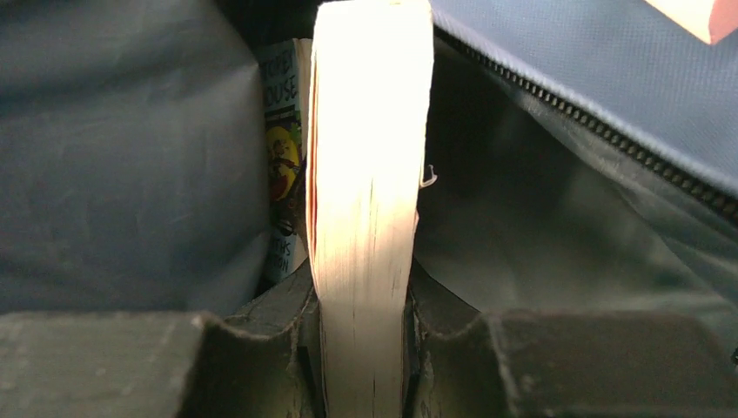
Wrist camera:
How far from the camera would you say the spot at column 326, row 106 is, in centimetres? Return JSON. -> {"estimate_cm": 6.8}
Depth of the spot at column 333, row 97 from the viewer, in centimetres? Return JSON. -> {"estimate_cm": 6.8}
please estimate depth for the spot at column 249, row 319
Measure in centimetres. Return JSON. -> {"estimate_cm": 7.5}
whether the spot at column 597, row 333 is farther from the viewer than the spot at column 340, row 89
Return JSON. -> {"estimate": false}
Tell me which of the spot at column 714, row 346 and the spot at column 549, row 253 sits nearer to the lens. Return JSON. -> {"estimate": "spot at column 714, row 346"}
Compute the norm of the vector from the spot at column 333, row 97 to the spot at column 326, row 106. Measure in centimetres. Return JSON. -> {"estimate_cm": 0.2}
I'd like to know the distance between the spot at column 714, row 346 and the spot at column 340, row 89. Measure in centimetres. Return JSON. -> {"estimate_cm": 6.0}
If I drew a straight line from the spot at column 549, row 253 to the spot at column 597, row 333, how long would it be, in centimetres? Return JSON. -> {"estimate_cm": 14.0}
